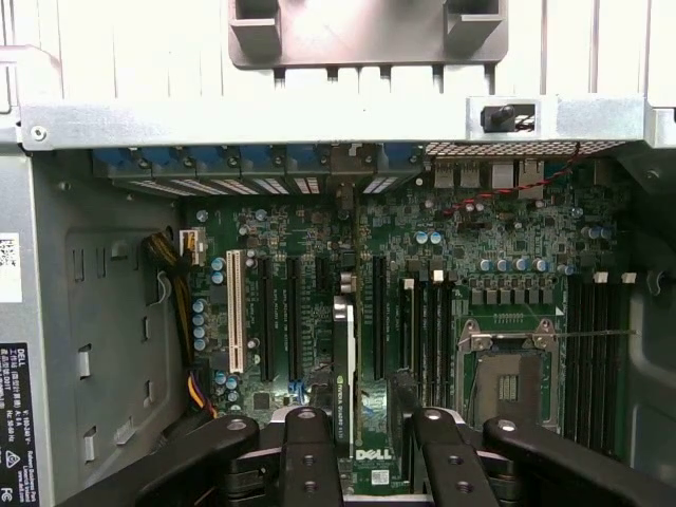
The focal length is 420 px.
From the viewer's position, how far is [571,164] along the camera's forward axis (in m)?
0.29

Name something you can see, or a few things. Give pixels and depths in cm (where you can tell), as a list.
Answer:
- empty CPU socket [507,370]: 30.6 cm
- gpu [345,401]
- motherboard [423,275]: 28.4 cm

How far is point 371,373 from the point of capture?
1.003ft

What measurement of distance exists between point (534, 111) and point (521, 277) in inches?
7.08

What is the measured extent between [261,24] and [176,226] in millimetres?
146

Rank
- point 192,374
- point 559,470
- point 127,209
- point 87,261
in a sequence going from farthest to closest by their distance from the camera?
point 192,374, point 127,209, point 87,261, point 559,470

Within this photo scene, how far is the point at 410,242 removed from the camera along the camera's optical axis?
0.30 m

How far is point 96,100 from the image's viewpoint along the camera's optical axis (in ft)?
0.47

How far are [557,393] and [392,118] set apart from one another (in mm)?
265

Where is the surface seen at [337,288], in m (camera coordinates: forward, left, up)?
(0.301, 0.000, -0.022)

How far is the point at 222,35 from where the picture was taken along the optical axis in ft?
1.02

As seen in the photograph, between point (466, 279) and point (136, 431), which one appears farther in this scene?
point (466, 279)

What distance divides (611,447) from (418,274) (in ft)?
0.66

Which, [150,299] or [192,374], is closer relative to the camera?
[150,299]

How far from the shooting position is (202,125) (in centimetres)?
14.6

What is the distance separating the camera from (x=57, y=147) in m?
0.15

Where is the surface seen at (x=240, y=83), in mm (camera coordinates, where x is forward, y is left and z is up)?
(312, 73, 132)

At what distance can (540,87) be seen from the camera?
315 millimetres
